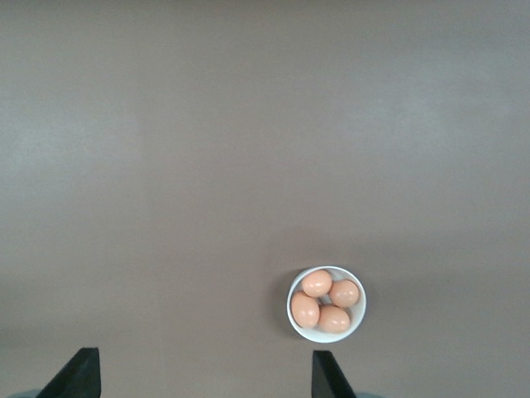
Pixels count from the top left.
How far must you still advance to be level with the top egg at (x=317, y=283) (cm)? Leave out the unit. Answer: 36
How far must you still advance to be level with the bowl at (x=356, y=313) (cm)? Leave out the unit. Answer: 37
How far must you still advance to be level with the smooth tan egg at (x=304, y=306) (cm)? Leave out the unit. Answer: 36
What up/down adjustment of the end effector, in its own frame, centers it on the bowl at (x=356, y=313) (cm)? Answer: 12 down
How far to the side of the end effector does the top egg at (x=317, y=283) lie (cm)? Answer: 14 to the right
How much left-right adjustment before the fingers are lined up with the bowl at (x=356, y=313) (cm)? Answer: 20 to the right
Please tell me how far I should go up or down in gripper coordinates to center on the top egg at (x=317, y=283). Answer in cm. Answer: 7 down
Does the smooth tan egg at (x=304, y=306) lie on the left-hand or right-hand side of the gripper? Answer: right
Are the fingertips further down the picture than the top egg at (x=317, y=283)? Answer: yes
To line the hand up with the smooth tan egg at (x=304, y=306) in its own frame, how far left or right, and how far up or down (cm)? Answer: 12 to the right, 10 down
